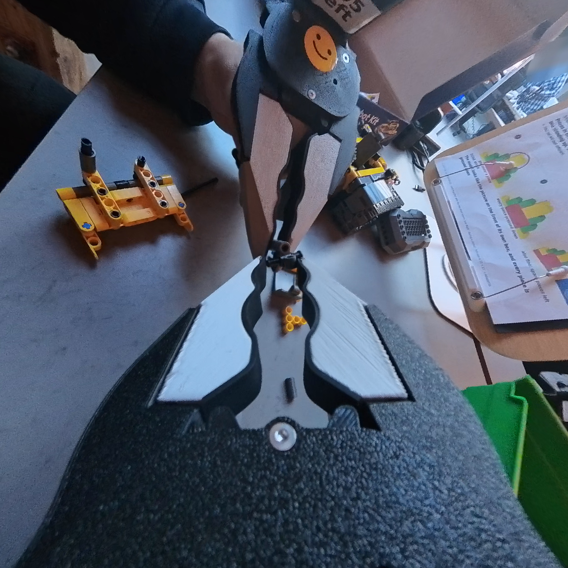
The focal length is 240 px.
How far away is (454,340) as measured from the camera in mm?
371

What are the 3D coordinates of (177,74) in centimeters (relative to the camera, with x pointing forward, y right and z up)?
(21.4, -9.6, 18.8)

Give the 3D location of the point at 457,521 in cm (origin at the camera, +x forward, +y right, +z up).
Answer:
(4.1, 3.0, -4.0)

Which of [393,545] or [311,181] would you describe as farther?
[311,181]

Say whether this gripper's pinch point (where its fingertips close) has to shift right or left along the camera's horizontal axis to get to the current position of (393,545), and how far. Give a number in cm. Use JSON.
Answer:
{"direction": "right", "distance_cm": 1.8}

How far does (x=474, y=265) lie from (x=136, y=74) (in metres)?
0.432

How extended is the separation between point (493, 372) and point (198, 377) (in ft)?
1.672

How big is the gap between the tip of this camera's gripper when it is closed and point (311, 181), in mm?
59

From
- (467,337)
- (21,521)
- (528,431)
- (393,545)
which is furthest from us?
(467,337)

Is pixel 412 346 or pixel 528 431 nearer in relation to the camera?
pixel 412 346

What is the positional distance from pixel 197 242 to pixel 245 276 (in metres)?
0.116

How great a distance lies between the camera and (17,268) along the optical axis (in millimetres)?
142

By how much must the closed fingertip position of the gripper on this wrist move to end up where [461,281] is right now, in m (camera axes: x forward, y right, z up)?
(0.167, 0.238, -0.011)

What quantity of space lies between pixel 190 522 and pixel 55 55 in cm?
120.8

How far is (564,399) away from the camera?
1655mm

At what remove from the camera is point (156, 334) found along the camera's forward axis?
0.167 meters

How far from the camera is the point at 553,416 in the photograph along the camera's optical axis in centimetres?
20.9

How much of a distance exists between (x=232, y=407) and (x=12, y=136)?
1.244 ft

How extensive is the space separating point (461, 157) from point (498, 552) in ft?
1.604

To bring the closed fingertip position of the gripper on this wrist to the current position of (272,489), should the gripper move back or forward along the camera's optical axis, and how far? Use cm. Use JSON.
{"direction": "back", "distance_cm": 10.9}

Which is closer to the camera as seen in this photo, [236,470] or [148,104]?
[236,470]

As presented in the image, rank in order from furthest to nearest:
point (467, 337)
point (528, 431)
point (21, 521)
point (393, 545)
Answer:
point (467, 337) → point (528, 431) → point (21, 521) → point (393, 545)

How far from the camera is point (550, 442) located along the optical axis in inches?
8.51

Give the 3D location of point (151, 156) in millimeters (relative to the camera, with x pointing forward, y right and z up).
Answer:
(216, -121, 116)

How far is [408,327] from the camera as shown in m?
0.322

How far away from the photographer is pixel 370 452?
4.9cm

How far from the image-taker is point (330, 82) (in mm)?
158
